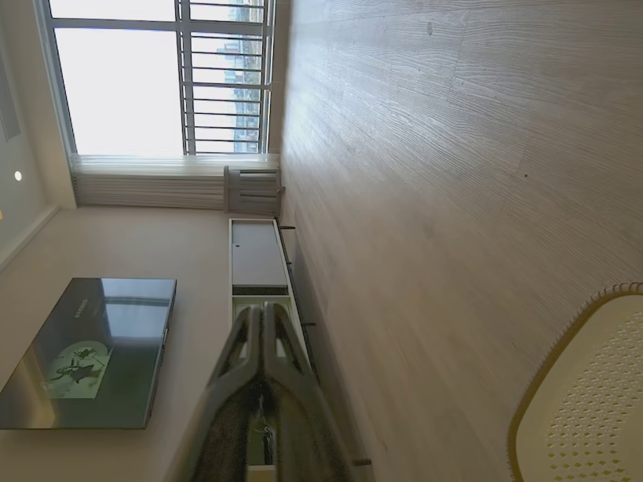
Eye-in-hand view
The scene depth at the basket located at column 638, row 411 is 0.46 m.
The scene depth at the point at column 368, row 317 is 1.48 m.
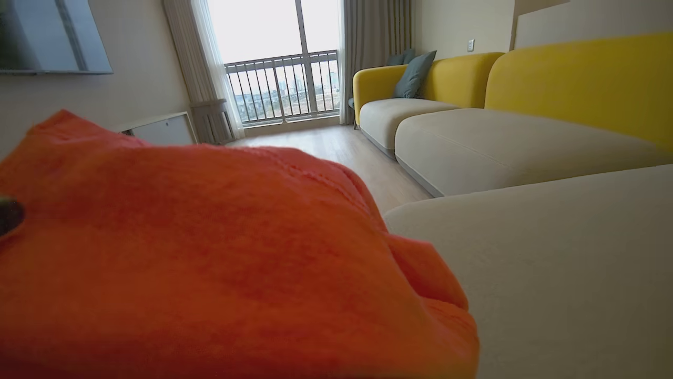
The scene depth at the point at column 116, row 108 is 2.10 m.
The scene depth at the point at column 226, row 82 is 3.53 m.
